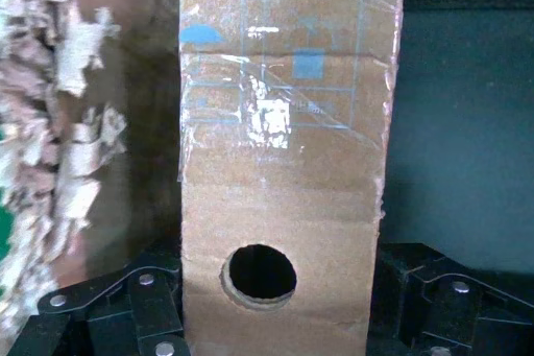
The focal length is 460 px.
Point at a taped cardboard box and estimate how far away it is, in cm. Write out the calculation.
Position in the image: (290, 20)
Endpoints: (181, 189), (382, 189)
Span in pixels = 382 - 181 = 201 px
Physical span ≈ 5.4 cm
Distance from the camera = focal length × physical span / span in pixels = 460 × 5.4 / 201 = 12.4 cm
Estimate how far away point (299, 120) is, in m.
0.118
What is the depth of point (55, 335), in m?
0.104
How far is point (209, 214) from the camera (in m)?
0.126
